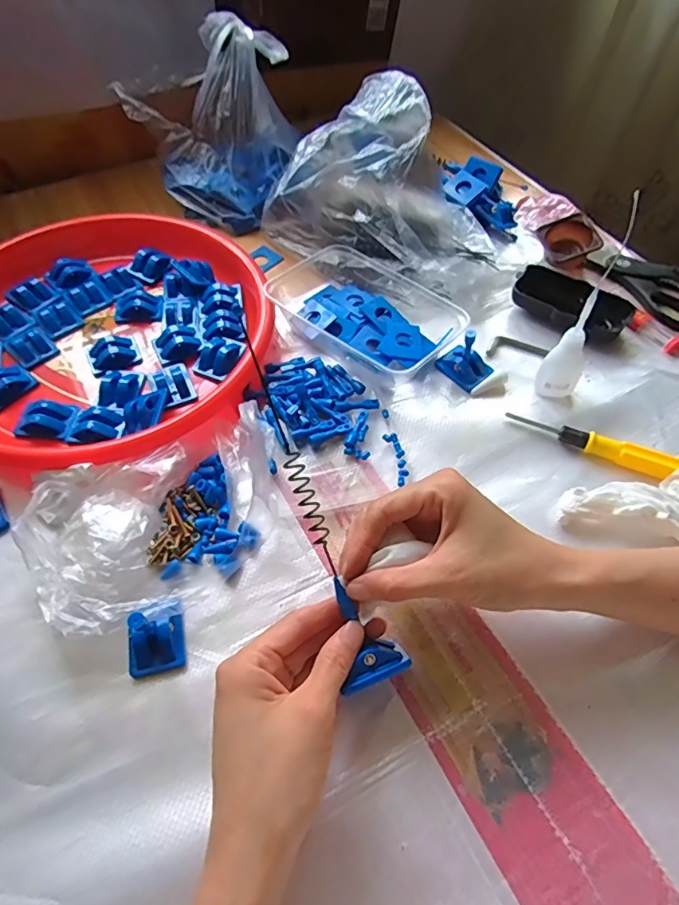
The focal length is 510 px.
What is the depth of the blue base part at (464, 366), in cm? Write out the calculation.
Endpoints: (437, 369), (476, 333)
True size ~ 4.6 cm
Size in pixels = sqrt((476 - 437)**2 + (369 - 333)**2) = 53 px
Distance = focal length * true size / size in pixels = 510 * 4.6 / 53 = 44.3 cm
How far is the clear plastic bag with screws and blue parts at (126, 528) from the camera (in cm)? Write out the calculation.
Endpoints: (26, 566), (228, 477)
True size ~ 15.5 cm
Size in pixels = sqrt((228 - 26)**2 + (566 - 477)**2) = 221 px
Distance = focal length * true size / size in pixels = 510 * 15.5 / 221 = 35.8 cm
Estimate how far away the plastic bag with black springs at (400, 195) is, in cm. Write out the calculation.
Endpoints: (275, 185), (518, 271)
True size ~ 25.6 cm
Size in pixels = sqrt((518 - 275)**2 + (271 - 185)**2) = 258 px
Distance = focal length * true size / size in pixels = 510 * 25.6 / 258 = 50.6 cm
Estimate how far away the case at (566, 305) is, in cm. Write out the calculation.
Endpoints: (515, 281), (623, 329)
True size ~ 11.5 cm
Size in pixels = sqrt((623 - 515)**2 + (329 - 281)**2) = 118 px
Distance = focal length * true size / size in pixels = 510 * 11.5 / 118 = 49.7 cm
